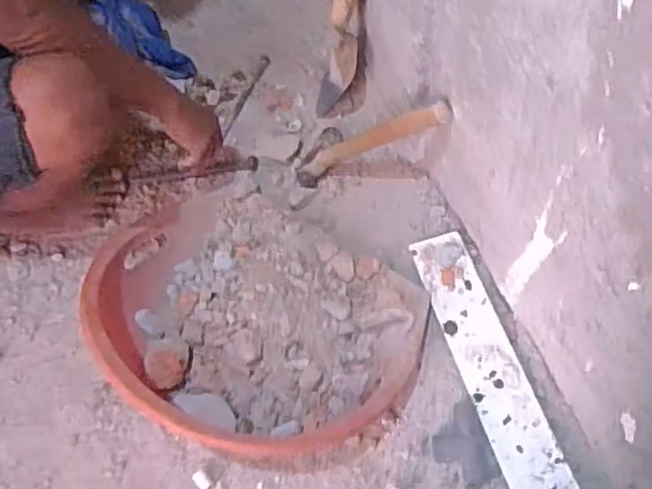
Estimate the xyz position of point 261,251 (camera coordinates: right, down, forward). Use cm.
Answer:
(-9.5, 1.0, 101.1)

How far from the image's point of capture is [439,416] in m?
0.940

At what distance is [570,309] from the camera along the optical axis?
815 millimetres

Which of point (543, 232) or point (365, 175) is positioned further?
point (365, 175)

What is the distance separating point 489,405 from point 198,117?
58.2 centimetres

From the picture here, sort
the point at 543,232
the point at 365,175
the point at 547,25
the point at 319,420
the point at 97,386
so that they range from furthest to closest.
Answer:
the point at 365,175, the point at 97,386, the point at 319,420, the point at 543,232, the point at 547,25

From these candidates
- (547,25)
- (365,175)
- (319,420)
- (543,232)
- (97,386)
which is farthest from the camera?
(365,175)

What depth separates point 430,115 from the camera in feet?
3.043

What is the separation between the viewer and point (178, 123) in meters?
0.970

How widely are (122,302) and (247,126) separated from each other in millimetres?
414

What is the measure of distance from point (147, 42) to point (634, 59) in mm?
907

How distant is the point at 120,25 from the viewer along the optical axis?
1.168 metres

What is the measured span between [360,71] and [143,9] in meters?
0.398

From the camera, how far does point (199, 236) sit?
1078mm

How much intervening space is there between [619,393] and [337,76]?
2.279 feet

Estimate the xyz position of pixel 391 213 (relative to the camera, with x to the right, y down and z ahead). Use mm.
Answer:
(108, -50, 1117)

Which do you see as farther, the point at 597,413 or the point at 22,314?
the point at 22,314

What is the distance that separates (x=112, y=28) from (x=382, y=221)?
56.4 centimetres

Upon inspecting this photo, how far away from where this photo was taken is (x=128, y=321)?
0.951 meters

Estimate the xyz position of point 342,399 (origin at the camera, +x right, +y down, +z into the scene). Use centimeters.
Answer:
(2.2, 20.5, 90.3)

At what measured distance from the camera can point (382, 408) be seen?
2.919ft

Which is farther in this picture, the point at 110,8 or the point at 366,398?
the point at 110,8

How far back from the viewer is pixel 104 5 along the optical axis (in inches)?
44.74
